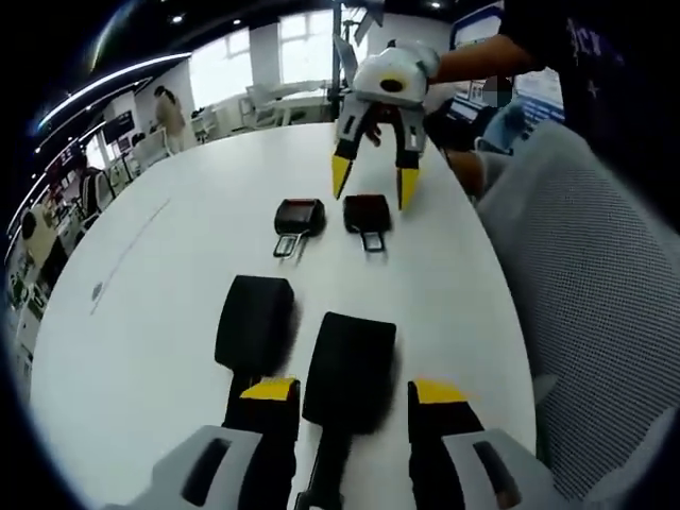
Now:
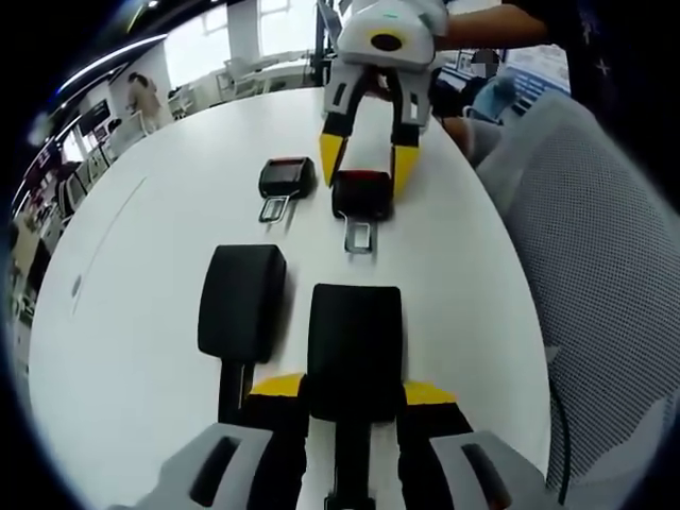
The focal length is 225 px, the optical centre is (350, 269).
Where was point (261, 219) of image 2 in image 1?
[275, 253]
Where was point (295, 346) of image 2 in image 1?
[298, 364]
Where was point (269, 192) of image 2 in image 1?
[283, 230]
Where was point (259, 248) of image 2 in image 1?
[272, 280]
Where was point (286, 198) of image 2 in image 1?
[298, 236]
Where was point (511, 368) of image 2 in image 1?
[495, 394]
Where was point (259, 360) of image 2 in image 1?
[266, 374]
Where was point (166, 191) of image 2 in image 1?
[189, 217]
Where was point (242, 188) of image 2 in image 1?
[260, 222]
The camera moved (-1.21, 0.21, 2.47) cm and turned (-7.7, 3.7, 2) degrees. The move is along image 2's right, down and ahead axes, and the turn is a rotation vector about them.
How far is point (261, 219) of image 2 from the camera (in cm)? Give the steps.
Same point in image 1: (275, 253)
Lens distortion: small
Corrected for the turn = (275, 253) rotated by (7.7, -3.7, -2) degrees = (256, 224)
Parallax in x = 256 − 261 = -5 px, too small to triangulate
Depth by eye ≈ 17.9 cm
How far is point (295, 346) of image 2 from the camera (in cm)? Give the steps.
Same point in image 1: (298, 364)
Lens distortion: too large to triangulate
Depth by eye ≈ 13.5 cm
